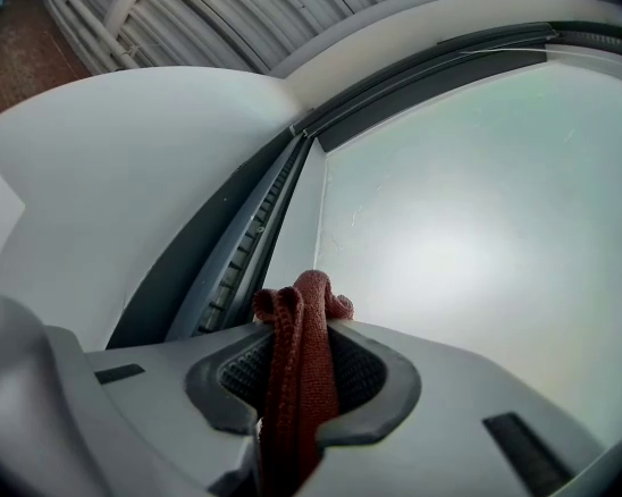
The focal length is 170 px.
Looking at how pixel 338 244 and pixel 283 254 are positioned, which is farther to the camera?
pixel 338 244

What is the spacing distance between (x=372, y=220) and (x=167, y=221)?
0.219 metres

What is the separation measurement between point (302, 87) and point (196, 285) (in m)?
1.197

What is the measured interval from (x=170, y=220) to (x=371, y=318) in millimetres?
211

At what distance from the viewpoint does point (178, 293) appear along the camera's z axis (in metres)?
0.101

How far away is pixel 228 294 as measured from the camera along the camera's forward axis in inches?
3.85

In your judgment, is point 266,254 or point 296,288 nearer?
point 296,288

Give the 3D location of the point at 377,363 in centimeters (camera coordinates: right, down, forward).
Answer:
(2.7, 4.7, 6.1)

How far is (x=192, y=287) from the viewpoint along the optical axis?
0.102 meters

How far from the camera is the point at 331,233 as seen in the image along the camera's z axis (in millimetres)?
203

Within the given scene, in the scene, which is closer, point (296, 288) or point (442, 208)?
point (296, 288)

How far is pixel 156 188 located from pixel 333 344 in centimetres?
22.0

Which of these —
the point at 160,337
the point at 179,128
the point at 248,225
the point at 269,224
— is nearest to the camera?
the point at 160,337

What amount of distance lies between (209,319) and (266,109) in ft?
1.939

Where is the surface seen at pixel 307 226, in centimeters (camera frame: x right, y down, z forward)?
(-0.5, -2.5, 19.5)

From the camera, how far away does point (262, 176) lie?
0.748ft

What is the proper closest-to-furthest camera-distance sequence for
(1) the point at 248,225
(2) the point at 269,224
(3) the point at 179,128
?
(1) the point at 248,225, (2) the point at 269,224, (3) the point at 179,128

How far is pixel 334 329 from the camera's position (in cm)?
8.9

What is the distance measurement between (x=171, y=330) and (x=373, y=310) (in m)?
0.133

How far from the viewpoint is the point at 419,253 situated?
12.5cm

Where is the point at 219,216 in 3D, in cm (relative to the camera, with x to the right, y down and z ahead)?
(-9.0, -3.1, 15.3)

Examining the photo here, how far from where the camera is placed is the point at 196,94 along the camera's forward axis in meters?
0.203

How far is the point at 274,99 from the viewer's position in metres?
0.508
